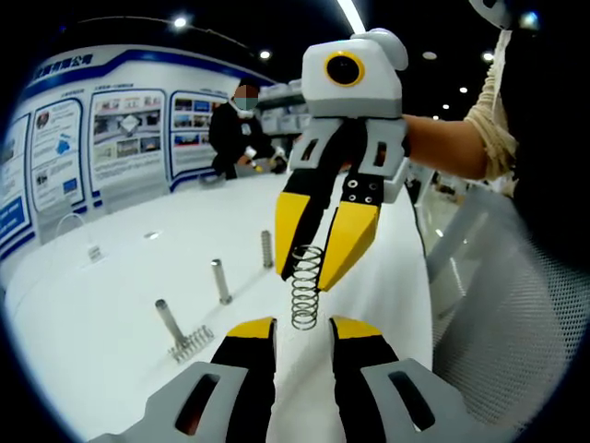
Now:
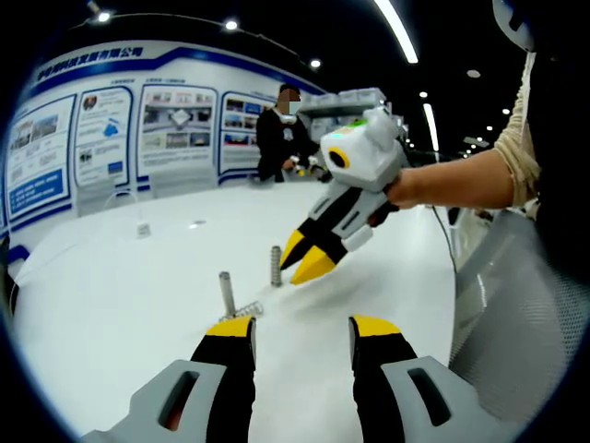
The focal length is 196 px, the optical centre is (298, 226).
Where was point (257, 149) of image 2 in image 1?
[209, 148]
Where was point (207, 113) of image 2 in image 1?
[156, 116]
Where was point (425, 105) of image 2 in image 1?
hidden
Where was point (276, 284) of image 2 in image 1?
[225, 301]
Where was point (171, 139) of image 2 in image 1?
[121, 148]
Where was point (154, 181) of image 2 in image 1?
[106, 195]
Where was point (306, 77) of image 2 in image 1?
[255, 69]
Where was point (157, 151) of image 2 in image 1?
[109, 162]
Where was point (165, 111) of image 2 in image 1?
[114, 118]
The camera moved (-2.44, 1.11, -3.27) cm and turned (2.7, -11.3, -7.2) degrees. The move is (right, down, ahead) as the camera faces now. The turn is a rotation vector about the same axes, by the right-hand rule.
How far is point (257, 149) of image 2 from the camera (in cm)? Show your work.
In image 1: (209, 148)
Lens distortion: too large to triangulate
Depth ≈ 256.9 cm
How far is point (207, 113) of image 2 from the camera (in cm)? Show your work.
In image 1: (156, 116)
Lens distortion: too large to triangulate
Depth ≈ 185.3 cm
